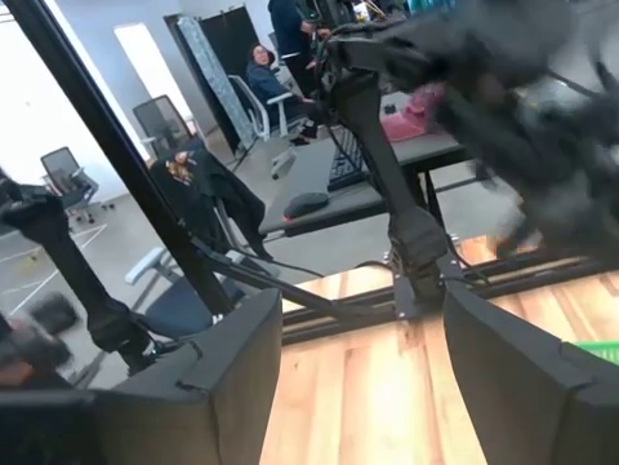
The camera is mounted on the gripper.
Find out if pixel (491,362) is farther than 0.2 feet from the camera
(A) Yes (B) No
(A) Yes
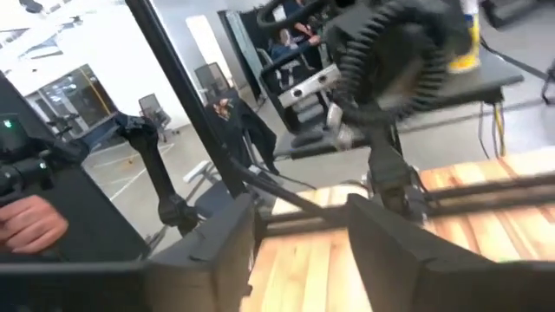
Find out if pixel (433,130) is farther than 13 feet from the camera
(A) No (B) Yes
(A) No
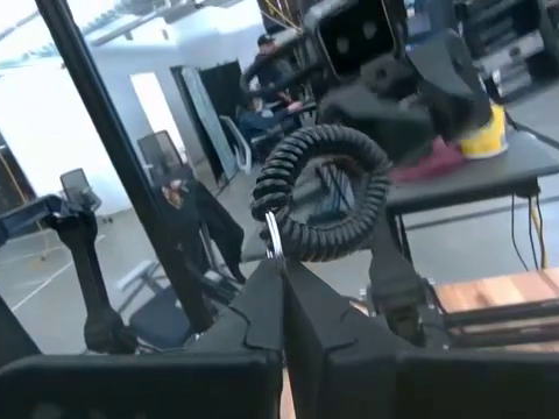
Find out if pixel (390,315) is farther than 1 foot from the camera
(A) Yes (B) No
(A) Yes
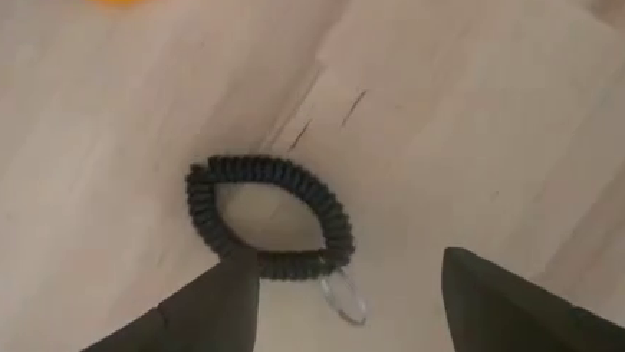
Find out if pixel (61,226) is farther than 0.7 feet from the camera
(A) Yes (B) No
(B) No
